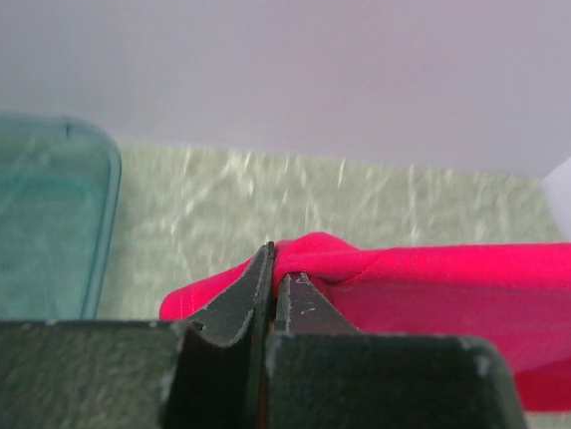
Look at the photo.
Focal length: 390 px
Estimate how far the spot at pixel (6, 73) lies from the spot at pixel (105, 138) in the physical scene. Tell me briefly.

About 14.7cm apart.

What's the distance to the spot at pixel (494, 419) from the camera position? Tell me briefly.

2.9cm or so.

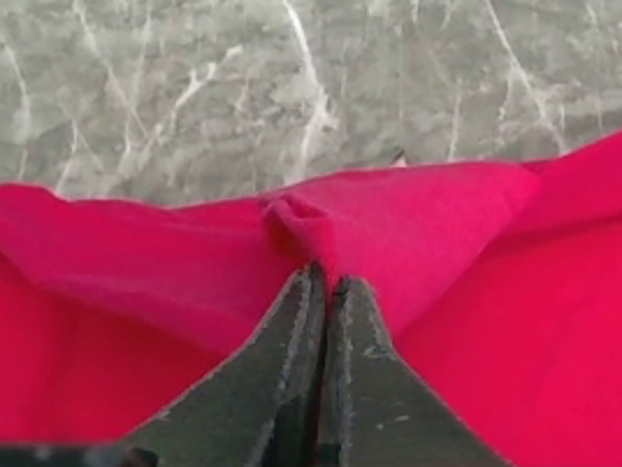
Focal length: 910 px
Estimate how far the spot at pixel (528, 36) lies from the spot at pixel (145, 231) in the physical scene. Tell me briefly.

About 24.4cm apart.

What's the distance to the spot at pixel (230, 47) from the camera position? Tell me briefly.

39.0cm or so.

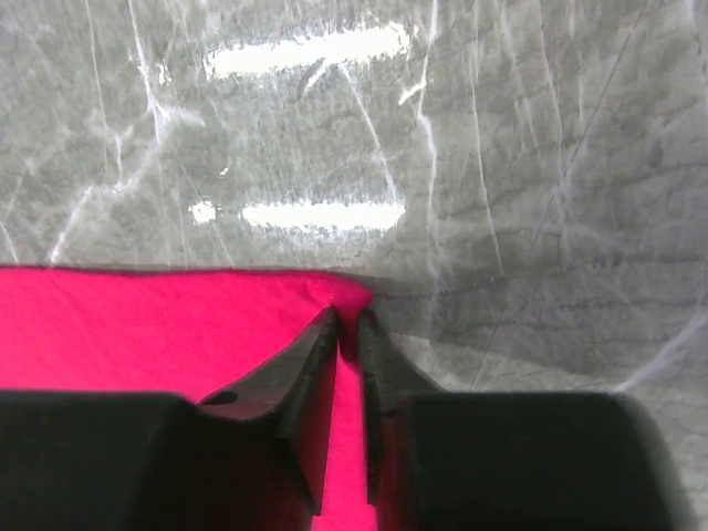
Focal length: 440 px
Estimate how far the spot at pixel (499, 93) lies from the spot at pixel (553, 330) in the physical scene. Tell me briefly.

About 6.8cm apart.

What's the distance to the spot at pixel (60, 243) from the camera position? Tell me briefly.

20.8cm or so.

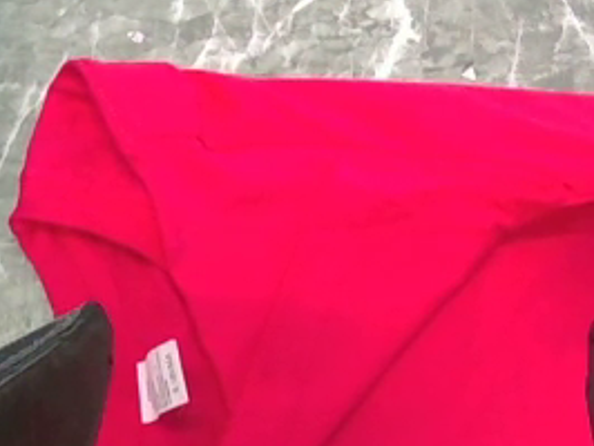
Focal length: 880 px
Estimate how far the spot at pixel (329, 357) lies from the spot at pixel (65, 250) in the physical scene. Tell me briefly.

About 11.9cm apart.

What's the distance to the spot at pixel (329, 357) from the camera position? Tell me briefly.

38.0cm or so.

